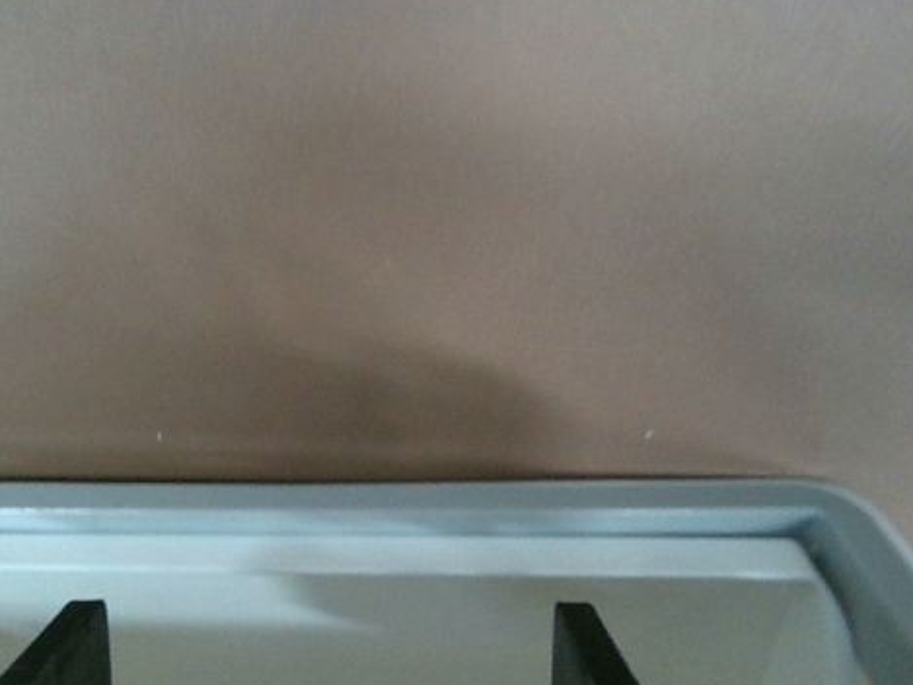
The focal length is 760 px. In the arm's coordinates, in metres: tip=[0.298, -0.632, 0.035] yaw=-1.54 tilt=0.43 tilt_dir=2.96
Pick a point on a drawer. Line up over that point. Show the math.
Drawer: pixel (337, 510)
Spot straight below the gripper: (342, 589)
Offset right in the image ≈ -0.003 m
Offset up in the image ≈ 0.013 m
Image right, in the arm's axes = (cos(yaw), sin(yaw)) = (cos(-1.54), sin(-1.54)) = (0.031, -1.000)
Image up, in the arm's axes = (-sin(yaw), cos(yaw)) = (1.000, 0.031)
Move = offset right · image right + offset up · image up = -0.003 · (0.031, -1.000) + 0.013 · (1.000, 0.031) = (0.013, 0.003) m
New position = tip + move = (0.298, -0.632) + (0.013, 0.003) = (0.311, -0.629) m
Length of the move = √(0.013² + 0.003²) = 0.013 m
Already lined up (within 0.02 m)? 0.013 < 0.02, so yes
